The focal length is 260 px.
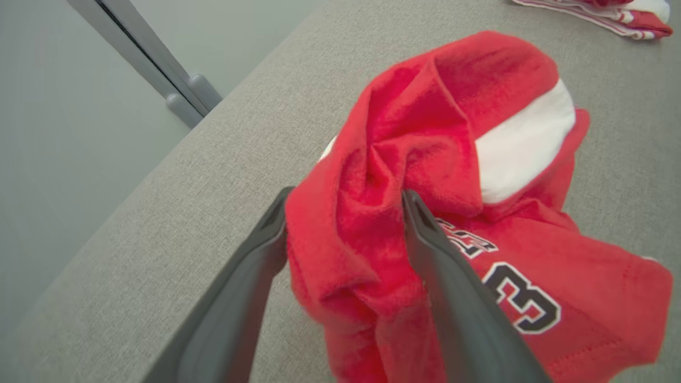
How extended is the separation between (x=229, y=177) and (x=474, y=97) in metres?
0.211

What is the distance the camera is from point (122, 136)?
509 mm

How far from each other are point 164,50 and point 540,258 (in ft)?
2.189

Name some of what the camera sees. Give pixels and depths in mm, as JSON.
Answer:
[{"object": "garment", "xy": [425, 138], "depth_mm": 105}]

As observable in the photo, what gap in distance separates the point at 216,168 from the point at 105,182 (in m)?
0.447

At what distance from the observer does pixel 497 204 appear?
10.8 cm

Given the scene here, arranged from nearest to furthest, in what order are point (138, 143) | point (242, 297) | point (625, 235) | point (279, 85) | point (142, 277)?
point (242, 297)
point (625, 235)
point (142, 277)
point (279, 85)
point (138, 143)

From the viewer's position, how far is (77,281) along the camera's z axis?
228 mm

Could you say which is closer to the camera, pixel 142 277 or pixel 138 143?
pixel 142 277

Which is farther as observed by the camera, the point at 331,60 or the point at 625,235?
the point at 331,60

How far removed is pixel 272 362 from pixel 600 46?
41.2cm

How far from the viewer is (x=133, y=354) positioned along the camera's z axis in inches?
7.10

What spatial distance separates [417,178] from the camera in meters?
0.103

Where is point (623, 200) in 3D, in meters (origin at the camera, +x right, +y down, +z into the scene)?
(0.208, 0.013, 0.180)

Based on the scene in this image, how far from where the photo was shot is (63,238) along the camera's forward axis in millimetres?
484

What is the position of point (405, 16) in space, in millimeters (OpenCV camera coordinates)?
(80, -207, 317)

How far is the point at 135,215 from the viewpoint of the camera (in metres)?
0.254

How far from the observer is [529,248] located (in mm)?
106
